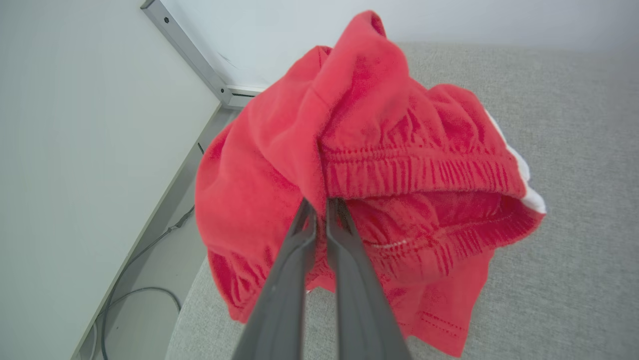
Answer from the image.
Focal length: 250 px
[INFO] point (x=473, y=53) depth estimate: 23cm
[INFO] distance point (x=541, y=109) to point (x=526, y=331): 15cm
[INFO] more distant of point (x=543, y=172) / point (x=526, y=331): point (x=543, y=172)
